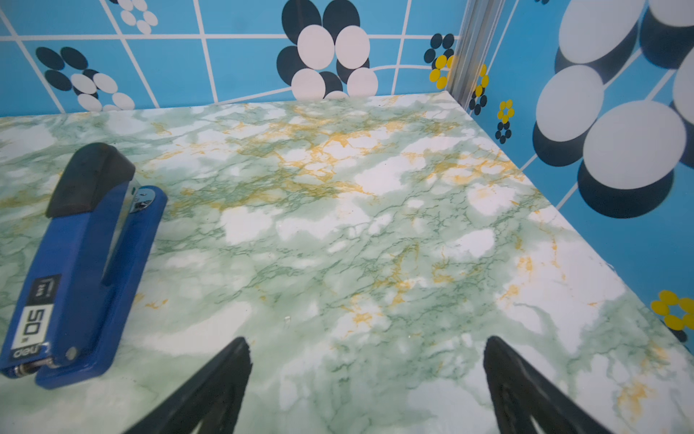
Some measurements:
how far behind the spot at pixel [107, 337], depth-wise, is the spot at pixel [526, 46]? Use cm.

The extra depth of the spot at pixel [526, 46] over the spot at pixel [107, 337] is 18.9 centimetres.

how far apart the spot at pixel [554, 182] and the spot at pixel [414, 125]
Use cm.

The spot at pixel [554, 182] and the spot at pixel [414, 125] sit about 19.5 centimetres from each other.

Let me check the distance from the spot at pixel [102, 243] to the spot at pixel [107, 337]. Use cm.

The distance of the spot at pixel [102, 243] from the spot at pixel [107, 337] is about 5.5 centimetres.

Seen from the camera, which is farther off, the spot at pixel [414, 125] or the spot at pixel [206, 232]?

When the spot at pixel [414, 125] and the spot at pixel [206, 232] are compared by camera distance, the farther is the spot at pixel [414, 125].

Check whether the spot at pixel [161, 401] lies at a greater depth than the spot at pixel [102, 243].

No.

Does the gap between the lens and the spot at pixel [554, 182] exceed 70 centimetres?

No.

